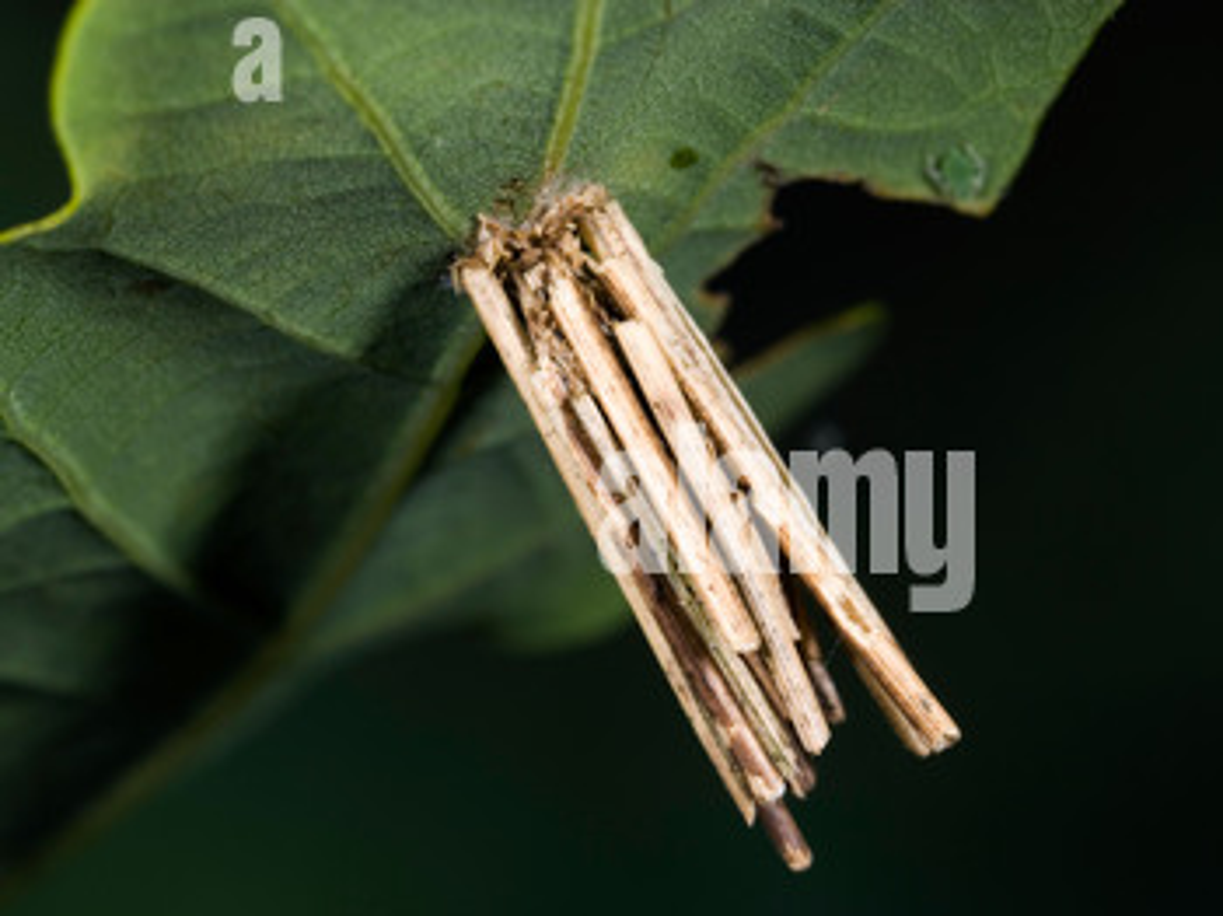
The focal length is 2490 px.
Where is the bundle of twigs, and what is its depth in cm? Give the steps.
Pixel: (686, 501)
Endpoints: (532, 215), (805, 865)
Apparent span = sqrt((805 - 532)^2 + (865 - 215)^2) = 705 px
Real span ≈ 2.1 cm
Distance from the camera = focal length * real span / apparent span = 2490 * 2.1 / 705 = 7.4 cm
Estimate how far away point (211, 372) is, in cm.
8.3
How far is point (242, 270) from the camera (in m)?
0.077
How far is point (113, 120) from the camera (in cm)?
7.0
